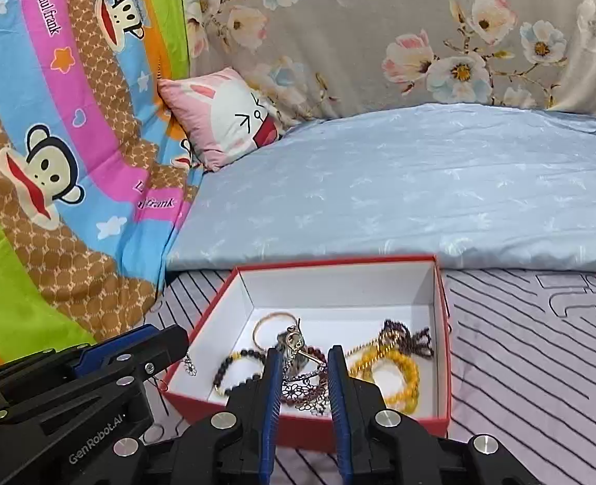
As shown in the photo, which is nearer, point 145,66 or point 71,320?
point 71,320

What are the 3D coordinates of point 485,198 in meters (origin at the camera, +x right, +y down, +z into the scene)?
(0.290, -0.076, 0.440)

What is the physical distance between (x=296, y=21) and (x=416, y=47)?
39.6 cm

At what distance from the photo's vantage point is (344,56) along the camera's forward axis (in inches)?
37.01

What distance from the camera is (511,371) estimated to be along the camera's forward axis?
0.226m

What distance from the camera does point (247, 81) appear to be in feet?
3.593

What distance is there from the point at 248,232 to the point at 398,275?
27.1 cm

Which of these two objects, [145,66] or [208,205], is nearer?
[208,205]

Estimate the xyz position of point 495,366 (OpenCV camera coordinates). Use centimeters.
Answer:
(18.0, 10.7, 23.6)

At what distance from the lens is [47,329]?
339 millimetres

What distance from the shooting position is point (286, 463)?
0.214m

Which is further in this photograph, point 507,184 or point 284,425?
point 507,184

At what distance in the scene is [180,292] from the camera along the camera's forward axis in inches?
18.96

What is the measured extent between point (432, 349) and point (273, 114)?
1.061 metres

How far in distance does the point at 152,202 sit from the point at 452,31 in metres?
0.986

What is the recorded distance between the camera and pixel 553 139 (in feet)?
2.120

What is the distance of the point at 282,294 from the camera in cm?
37.9

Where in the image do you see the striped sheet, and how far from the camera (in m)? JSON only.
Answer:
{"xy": [537, 372], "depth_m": 0.212}
